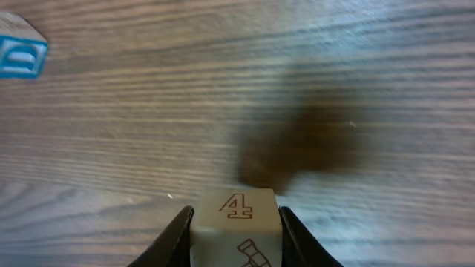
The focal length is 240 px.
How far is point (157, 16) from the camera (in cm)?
13.1
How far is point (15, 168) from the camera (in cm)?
19.6
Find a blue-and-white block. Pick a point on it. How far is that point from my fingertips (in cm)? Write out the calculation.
Where the fingertips would meet: at (234, 220), depth ~ 9.5 cm
Blue-and-white block: at (24, 44), depth ~ 14.6 cm
Forward = object depth - fingertip depth = 14.6 - 9.5 = 5.1 cm
Right of the fingertips ~ -12.9 cm
Down from the fingertips ~ -8.9 cm
Total distance = sqrt(forward**2 + right**2 + down**2) = sqrt(5.1**2 + (-12.9)**2 + (-8.9)**2) = 16.5 cm
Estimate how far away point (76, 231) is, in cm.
18.5
